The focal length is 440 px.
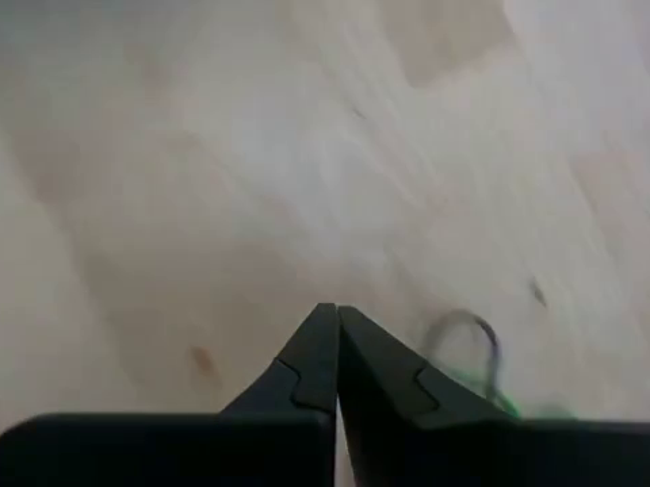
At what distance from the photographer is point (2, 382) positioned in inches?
5.79

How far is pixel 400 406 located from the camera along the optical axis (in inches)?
2.41

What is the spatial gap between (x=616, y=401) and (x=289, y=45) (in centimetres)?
19.0

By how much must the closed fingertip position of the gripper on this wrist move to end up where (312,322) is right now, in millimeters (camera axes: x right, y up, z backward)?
(-7, 3, 18)

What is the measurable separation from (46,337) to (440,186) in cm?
15.5

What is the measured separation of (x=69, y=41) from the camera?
152mm

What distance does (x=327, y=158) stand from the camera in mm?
166

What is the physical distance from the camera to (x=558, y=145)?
18.0 centimetres

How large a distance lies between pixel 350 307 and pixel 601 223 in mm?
133

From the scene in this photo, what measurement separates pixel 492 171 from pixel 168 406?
0.151 meters

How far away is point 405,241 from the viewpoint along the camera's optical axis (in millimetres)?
170

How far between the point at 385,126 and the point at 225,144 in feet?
0.199

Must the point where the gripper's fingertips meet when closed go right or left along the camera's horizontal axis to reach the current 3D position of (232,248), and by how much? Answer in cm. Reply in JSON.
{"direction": "left", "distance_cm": 3.8}

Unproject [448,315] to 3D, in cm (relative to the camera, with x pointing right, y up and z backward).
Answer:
(4.7, -2.8, -17.2)

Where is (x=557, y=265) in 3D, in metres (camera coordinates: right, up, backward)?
(0.091, -0.009, -0.179)

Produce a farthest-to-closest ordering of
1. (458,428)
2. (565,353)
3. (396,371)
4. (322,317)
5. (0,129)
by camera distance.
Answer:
(565,353) → (0,129) → (322,317) → (396,371) → (458,428)

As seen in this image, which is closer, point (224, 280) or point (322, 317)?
point (322, 317)

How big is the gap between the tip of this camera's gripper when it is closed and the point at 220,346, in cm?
6.8

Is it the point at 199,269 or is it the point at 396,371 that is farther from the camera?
the point at 199,269

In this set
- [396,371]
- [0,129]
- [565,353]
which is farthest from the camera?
[565,353]

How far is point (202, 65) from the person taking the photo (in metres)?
0.159

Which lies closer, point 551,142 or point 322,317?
point 322,317

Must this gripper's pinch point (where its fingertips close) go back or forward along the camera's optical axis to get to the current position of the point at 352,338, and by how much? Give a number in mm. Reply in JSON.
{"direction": "back", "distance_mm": 25}

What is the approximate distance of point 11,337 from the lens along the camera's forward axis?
14.8cm

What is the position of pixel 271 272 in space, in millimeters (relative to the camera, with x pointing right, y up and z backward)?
(-20, -11, -162)

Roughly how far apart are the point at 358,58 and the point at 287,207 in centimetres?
6.3

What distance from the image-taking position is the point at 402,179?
0.170 metres
